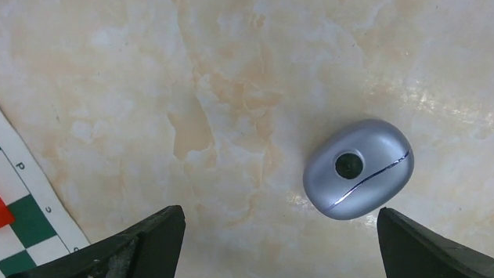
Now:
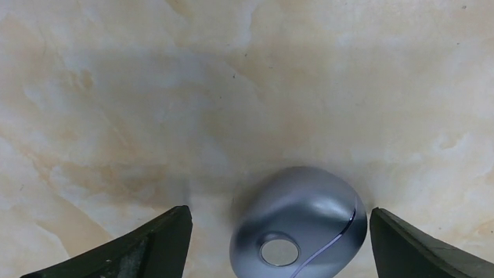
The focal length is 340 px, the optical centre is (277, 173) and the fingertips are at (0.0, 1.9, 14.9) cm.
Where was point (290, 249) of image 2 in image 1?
[357, 164]
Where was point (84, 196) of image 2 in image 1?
[212, 102]
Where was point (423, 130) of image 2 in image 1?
[465, 119]
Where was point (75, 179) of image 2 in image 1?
[214, 87]
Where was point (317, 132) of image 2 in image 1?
[394, 100]
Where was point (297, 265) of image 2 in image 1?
[357, 182]
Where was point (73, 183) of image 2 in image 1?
[211, 90]
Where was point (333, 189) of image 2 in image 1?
[397, 134]
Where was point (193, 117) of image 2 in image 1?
[316, 65]
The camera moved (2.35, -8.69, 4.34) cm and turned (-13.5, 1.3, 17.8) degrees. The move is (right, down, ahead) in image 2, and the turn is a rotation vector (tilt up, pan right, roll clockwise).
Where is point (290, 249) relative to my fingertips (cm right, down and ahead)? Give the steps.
In image 1: (357, 164)
Lens distortion: small
Corrected for the turn = (357, 164) rotated by (13.5, -1.3, -17.8) degrees = (333, 59)
Disparity in y = 59 − 249 = -190 px
Pixels from centre = 59 − 173 = -114 px
Depth = (focal length × move down − pixels from centre × move ahead) ÷ disparity = (340 × (-8.69) − (-114) × 4.34) ÷ (-190) = (-2954.6 − (-494.76)) ÷ (-190) = -2459.84 ÷ (-190) = 12.9 cm
Right of the camera = (x − centre x) × depth ÷ focal length = (290 − 277) × 12.9 ÷ 340 = 0.5 cm
Down from the camera = (y − centre y) × depth ÷ focal length = (249 − 173) × 12.9 ÷ 340 = 2.9 cm
From the fingertips = (right, down, depth) − fingertips = (0.5, 2.9, 12.9) − (0.0, 1.9, 14.9) = (0.5, 1.0, -2.0) cm
Is that point where the fingertips would close? yes
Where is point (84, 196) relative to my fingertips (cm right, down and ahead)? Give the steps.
In image 1: (212, 102)
Lens distortion: small
Corrected for the turn = (212, 102) rotated by (13.5, -1.3, -17.8) degrees = (166, 41)
Disparity in y = 41 − 196 = -155 px
Pixels from centre = 41 − 173 = -132 px
Depth = (focal length × move down − pixels from centre × move ahead) ÷ disparity = (340 × (-8.69) − (-132) × 4.34) ÷ (-155) = (-2954.6 − (-572.88)) ÷ (-155) = -2381.72 ÷ (-155) = 15.4 cm
Right of the camera = (x − centre x) × depth ÷ focal length = (84 − 277) × 15.4 ÷ 340 = -8.7 cm
Down from the camera = (y − centre y) × depth ÷ focal length = (196 − 173) × 15.4 ÷ 340 = 1.0 cm
From the fingertips = (right, down, depth) − fingertips = (-8.7, 1.0, 15.4) − (0.0, 1.9, 14.9) = (-8.7, -0.9, 0.5) cm
Is that point where the fingertips would close? no
